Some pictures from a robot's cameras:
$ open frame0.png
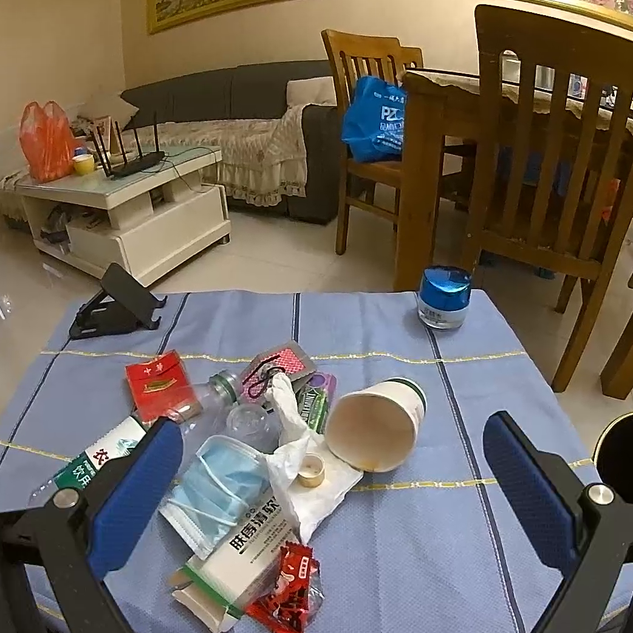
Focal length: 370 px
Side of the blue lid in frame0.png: right.
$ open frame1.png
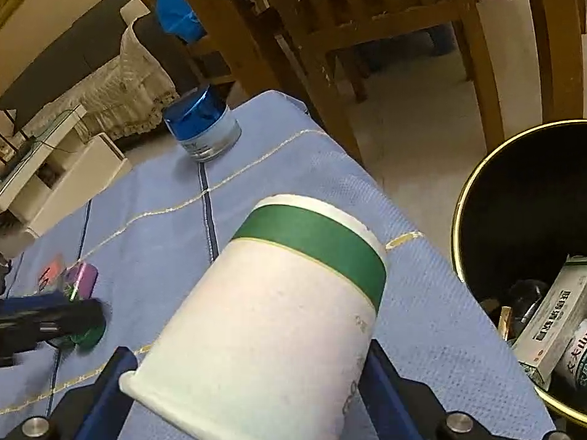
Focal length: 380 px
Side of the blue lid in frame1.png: left.
